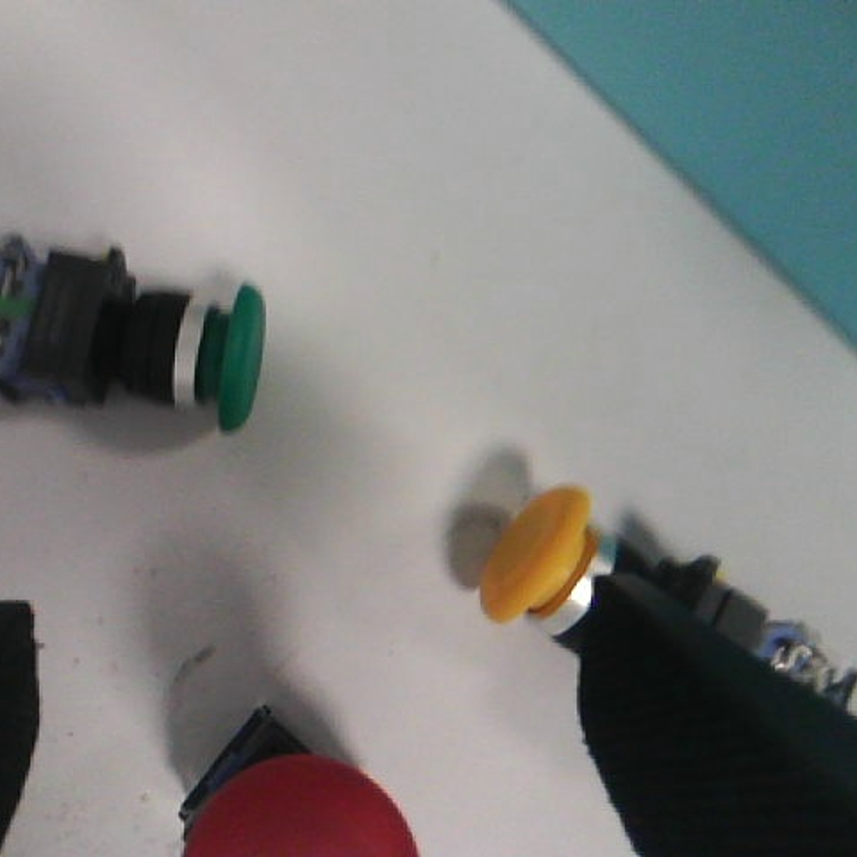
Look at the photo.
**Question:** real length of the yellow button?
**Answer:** about 3.6 centimeters

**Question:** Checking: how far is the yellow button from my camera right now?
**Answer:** about 19.7 centimeters

